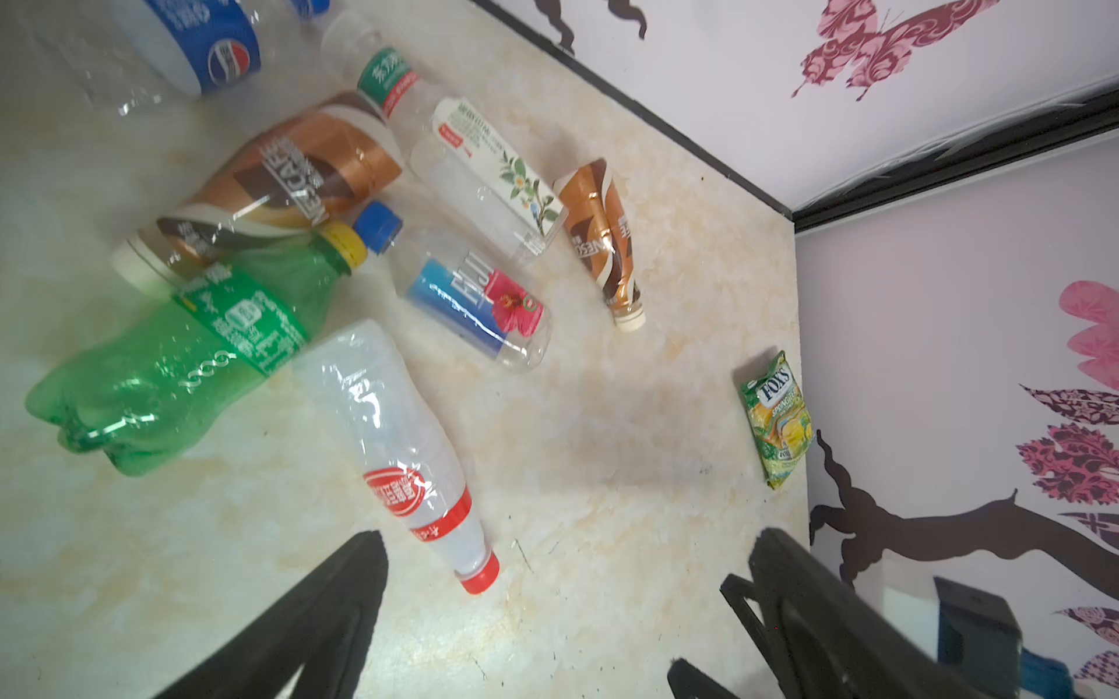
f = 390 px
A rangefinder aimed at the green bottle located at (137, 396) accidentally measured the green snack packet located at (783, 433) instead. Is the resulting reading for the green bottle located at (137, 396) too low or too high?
Too high.
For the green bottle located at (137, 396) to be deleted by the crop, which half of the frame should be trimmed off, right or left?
Left.
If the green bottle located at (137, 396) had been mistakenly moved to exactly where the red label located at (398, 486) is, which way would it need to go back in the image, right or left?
Left.
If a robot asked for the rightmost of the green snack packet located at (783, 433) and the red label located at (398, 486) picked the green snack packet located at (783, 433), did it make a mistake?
No.
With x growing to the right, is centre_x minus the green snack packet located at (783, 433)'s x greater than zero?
No.
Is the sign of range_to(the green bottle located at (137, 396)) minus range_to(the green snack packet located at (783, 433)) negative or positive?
Negative.
